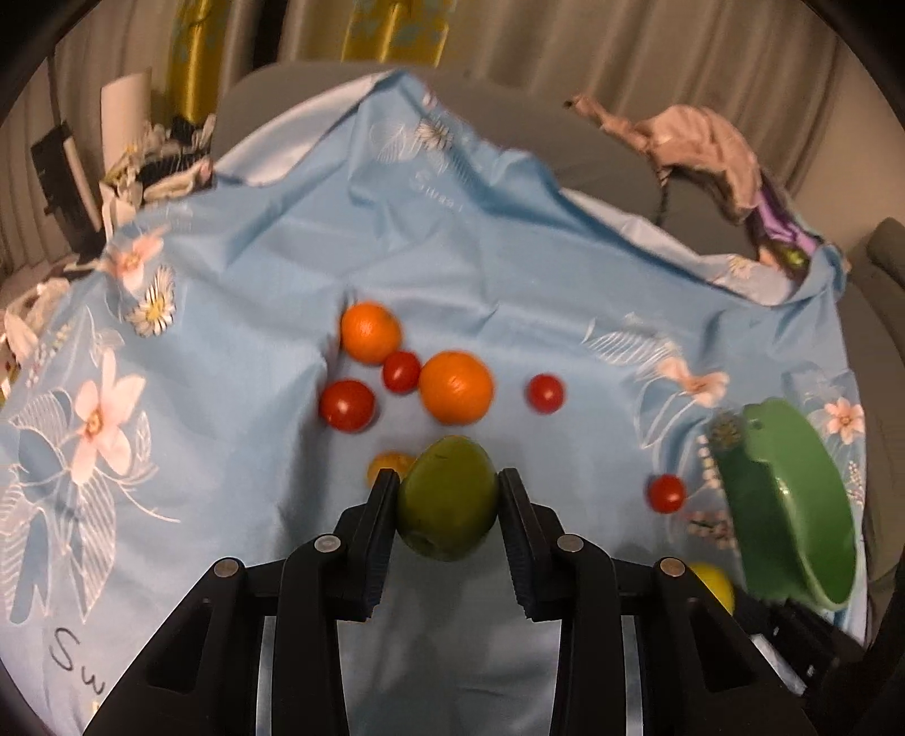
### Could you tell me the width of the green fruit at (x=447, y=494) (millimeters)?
31mm.

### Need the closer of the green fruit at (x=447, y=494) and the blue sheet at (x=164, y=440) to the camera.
The green fruit.

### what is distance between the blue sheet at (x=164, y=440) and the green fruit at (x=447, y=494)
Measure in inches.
7in.

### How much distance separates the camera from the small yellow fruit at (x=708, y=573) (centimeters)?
12cm.

